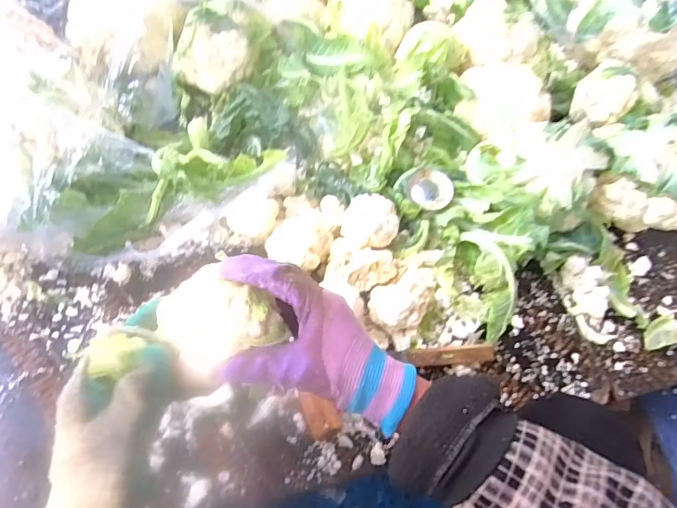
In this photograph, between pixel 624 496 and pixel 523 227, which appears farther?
pixel 523 227

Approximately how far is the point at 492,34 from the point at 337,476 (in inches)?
28.69

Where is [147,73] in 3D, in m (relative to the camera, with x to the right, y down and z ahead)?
(-0.302, -0.286, 0.754)

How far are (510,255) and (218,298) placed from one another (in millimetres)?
419

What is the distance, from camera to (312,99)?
79.3 cm

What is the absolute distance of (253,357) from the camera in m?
0.349

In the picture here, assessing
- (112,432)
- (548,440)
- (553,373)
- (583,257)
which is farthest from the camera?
(583,257)

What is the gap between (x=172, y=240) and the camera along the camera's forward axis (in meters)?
0.631

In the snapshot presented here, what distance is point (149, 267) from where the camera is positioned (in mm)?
624

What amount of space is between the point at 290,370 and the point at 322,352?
0.026 meters

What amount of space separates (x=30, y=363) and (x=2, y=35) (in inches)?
18.74

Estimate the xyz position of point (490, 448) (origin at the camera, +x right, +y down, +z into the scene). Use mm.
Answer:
(108, 137, 333)

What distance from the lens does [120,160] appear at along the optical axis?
1.786 feet

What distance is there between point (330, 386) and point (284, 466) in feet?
0.670

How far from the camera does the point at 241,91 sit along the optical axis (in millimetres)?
739

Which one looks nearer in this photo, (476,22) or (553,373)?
(553,373)

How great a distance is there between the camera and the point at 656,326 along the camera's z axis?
63.4cm

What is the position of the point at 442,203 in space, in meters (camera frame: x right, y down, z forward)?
(0.146, -0.071, 0.656)

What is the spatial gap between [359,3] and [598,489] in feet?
2.606

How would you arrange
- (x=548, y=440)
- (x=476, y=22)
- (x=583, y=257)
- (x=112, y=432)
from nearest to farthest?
(x=112, y=432) < (x=548, y=440) < (x=583, y=257) < (x=476, y=22)

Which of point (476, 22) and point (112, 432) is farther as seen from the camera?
point (476, 22)

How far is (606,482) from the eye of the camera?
0.320 m

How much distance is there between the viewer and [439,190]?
0.667m
